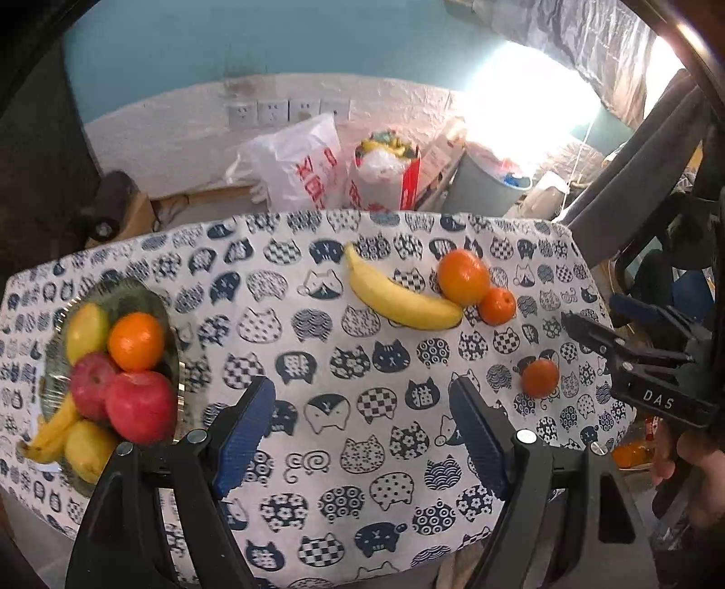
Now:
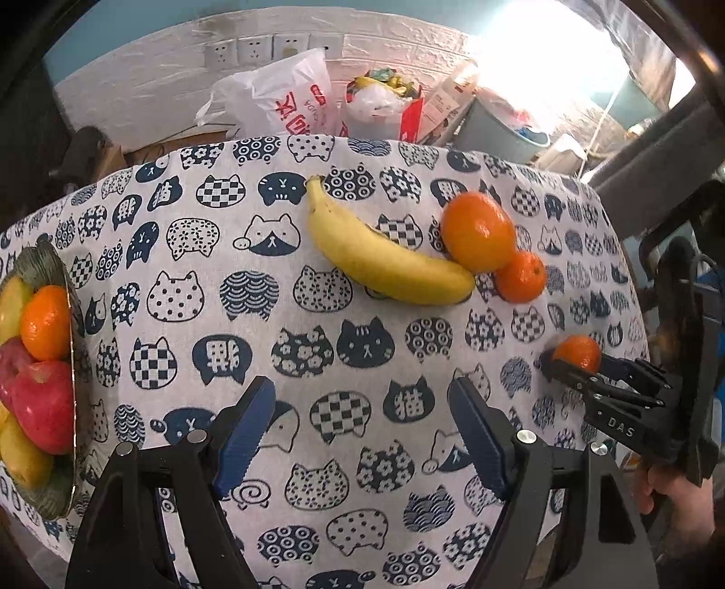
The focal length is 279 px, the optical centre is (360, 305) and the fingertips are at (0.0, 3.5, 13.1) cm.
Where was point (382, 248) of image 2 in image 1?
[398, 293]
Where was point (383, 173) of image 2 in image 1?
[396, 239]
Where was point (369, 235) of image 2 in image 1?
[390, 285]
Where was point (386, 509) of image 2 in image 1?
[411, 472]
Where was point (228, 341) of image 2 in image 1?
[300, 356]
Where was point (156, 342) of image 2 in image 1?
[247, 356]
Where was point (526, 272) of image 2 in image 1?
[500, 303]
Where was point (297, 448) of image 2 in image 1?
[349, 427]
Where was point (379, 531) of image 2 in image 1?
[407, 490]
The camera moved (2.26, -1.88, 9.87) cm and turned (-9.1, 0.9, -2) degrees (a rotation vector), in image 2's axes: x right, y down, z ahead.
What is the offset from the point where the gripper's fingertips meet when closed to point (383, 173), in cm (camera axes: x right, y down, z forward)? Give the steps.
Match in image 1: (396, 239)
Lens distortion: too large to triangulate
Depth by eye ≈ 22.2 cm
Right of the camera ≈ 2.0 cm
Down from the camera ≈ -11.5 cm
From the fingertips = (right, down, depth) - fingertips = (2.0, -11.5, 22.2) - (0.0, 3.5, 13.1) = (2.0, -15.0, 9.1) cm
If I closed now, would that point be between the fingertips? no
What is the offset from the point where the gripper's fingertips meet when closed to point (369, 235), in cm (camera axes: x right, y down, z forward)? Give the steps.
Match in image 1: (390, 285)
Lens distortion: small
Without the rotation = (390, 285) rotated by (9.1, -0.9, 2) degrees = (388, 241)
Parallax in x = 388 - 369 = 19 px
Pixels from centre = 388 - 360 = 28 px
Depth = (focal length · move right - pixels from centre · move ahead) / parallax = (279 · 2.26 - 28 · 9.87) / 19 = (630.54 - 276.36) / 19 = 354.18 / 19 = 18.6 cm
Right of the camera = (x - centre x) · depth / focal length = (369 - 360) · 18.6 / 279 = 0.6 cm
Down from the camera = (y - centre y) · depth / focal length = (235 - 305) · 18.6 / 279 = -4.7 cm
From the fingertips = (right, down, depth) - fingertips = (0.6, -4.7, 18.6) - (0.0, 3.5, 13.1) = (0.6, -8.2, 5.5) cm
If I closed now, would that point be between the fingertips? no
